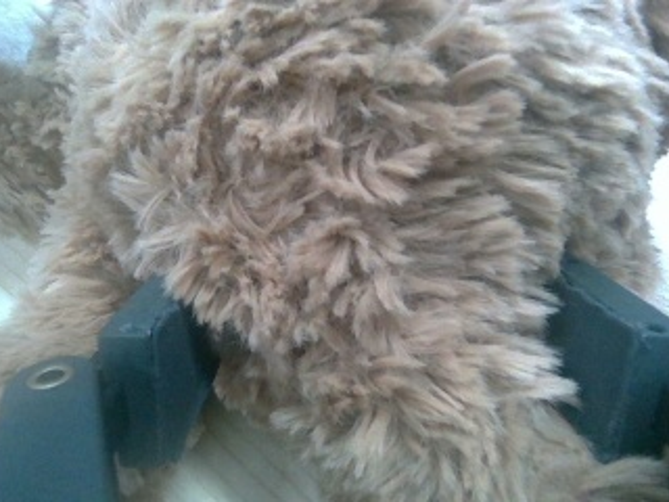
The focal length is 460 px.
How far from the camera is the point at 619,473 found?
7.0 cm

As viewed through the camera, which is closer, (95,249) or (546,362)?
(546,362)

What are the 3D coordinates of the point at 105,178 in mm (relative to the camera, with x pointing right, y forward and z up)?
(-43, 84, 14)

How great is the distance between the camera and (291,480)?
9.8 cm

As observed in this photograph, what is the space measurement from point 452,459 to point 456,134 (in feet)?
0.16

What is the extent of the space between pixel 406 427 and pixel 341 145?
0.146ft

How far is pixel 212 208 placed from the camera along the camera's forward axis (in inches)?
2.96

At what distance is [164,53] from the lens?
7.7 centimetres

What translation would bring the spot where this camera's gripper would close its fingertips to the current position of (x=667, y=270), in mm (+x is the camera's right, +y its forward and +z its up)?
(104, 39, 0)

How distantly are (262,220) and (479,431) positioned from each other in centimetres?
4.7

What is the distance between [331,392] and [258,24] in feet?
0.19

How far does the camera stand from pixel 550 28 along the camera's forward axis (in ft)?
0.23

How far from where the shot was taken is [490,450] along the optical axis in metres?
0.07

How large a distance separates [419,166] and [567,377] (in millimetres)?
43

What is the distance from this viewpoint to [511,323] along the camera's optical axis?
0.07 metres

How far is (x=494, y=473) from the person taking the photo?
0.07 m

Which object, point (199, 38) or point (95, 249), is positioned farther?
point (95, 249)

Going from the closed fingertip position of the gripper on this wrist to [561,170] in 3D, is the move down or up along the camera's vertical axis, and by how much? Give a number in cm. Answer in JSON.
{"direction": "up", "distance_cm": 1.9}

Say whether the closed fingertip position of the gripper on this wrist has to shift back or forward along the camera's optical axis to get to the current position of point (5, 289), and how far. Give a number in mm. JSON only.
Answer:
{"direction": "forward", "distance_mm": 58}

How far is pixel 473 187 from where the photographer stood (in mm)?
72

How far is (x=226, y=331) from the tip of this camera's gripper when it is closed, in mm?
42

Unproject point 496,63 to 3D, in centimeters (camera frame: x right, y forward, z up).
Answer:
(2.4, 6.8, 2.8)

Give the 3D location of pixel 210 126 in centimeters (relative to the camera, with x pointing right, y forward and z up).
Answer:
(-2.0, 7.4, 2.0)

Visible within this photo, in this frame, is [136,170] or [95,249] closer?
[136,170]
